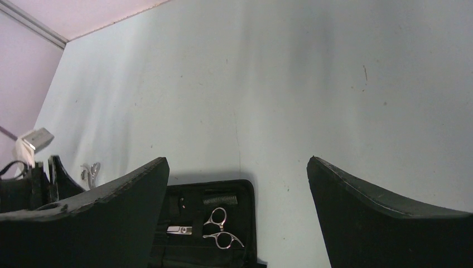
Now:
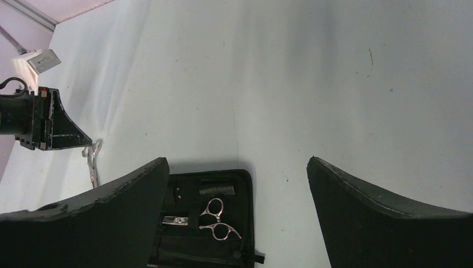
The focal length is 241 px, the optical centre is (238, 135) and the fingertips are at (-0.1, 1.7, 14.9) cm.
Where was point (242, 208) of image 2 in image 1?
[245, 218]
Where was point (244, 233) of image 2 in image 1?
[247, 242]
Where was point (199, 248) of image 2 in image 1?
[202, 257]
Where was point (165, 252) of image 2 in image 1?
[169, 261]
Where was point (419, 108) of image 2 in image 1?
[412, 120]
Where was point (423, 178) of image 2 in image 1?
[418, 187]
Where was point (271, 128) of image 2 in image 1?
[272, 139]
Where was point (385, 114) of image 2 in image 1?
[380, 125]
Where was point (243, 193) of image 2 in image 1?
[245, 203]
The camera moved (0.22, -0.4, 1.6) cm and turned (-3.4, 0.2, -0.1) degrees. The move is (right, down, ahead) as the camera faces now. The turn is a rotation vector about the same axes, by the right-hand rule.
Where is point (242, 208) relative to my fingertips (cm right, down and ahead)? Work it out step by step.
Same point in image 1: (245, 218)
Lens distortion: small
Corrected for the turn = (245, 218) rotated by (3.4, -0.2, 0.1) degrees = (244, 202)
Parallax in y = 202 - 208 = -6 px, too small to triangulate
Depth by eye ≈ 31.7 cm
Right of the camera = (x - centre x) × depth / focal length = (242 - 238) × 31.7 / 241 = 0.5 cm
Down from the camera = (y - centre y) × depth / focal length = (208 - 135) × 31.7 / 241 = 9.6 cm
From the fingertips = (right, down, depth) - fingertips = (0.5, 9.6, 31.7) - (-0.1, 1.7, 14.9) = (0.6, 7.9, 16.8) cm
If I closed now, would that point be between the fingertips? no
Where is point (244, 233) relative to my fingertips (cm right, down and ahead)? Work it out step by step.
Same point in image 1: (247, 242)
Lens distortion: small
Corrected for the turn = (247, 242) rotated by (3.4, -0.2, 0.1) degrees = (246, 225)
Parallax in y = 225 - 233 = -8 px, too small to triangulate
Depth by eye ≈ 30.3 cm
Right of the camera ≈ 0.8 cm
Down from the camera ≈ 12.5 cm
From the fingertips = (right, down, depth) - fingertips = (0.8, 12.5, 30.3) - (-0.1, 1.7, 14.9) = (0.9, 10.8, 15.4) cm
If I closed now, would that point be between the fingertips? no
